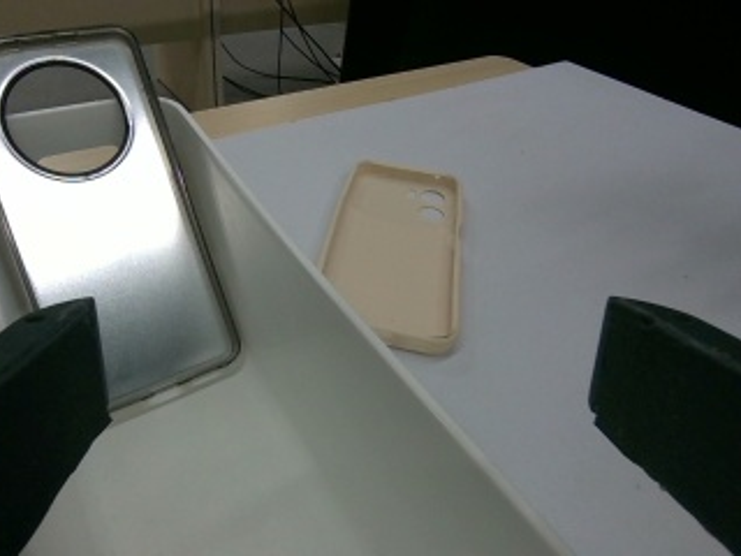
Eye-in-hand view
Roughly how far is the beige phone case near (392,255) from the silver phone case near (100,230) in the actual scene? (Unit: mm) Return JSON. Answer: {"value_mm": 174}
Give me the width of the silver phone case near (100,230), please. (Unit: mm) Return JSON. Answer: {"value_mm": 80}
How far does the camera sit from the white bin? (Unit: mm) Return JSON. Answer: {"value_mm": 209}
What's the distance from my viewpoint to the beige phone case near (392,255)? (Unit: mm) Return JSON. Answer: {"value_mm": 319}
